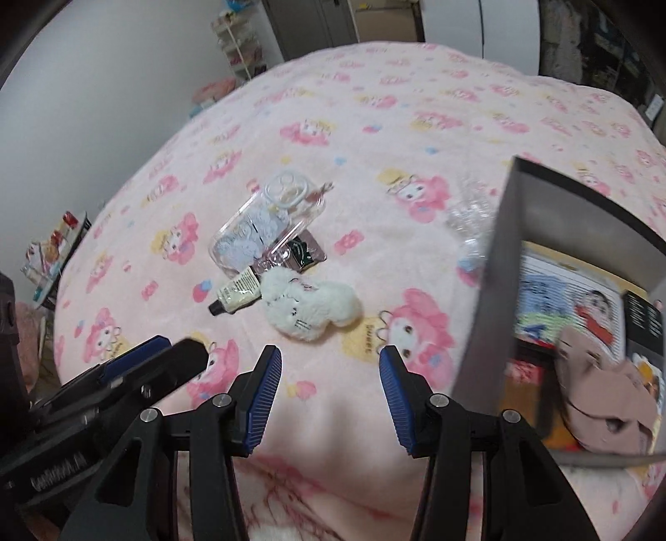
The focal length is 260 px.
Question: How much distance separates the camera from point <395, 433>?
Answer: 17 centimetres

Question: Of the two, the small dark packet at <304, 250> and point <366, 378>, which is closest to the camera?
Answer: point <366, 378>

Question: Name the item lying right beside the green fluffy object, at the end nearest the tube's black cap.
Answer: The fluffy object is white, not green; the tube itself lies beside it.

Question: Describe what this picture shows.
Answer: A black gripper with blue pads reaches over a bed with pink cartoon-print bedding, where a fluffy white item, a small tube, a dark packet and a clear plastic package lie beside an open grey box of assorted items.

Question: Estimate the true distance between point <451, 403> and the small dark packet at <304, 250>.
Answer: 24 centimetres

Question: I want to know how far point <401, 284> is from the camera.
Answer: 24 centimetres

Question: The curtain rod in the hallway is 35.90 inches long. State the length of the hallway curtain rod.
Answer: 35.90 inches

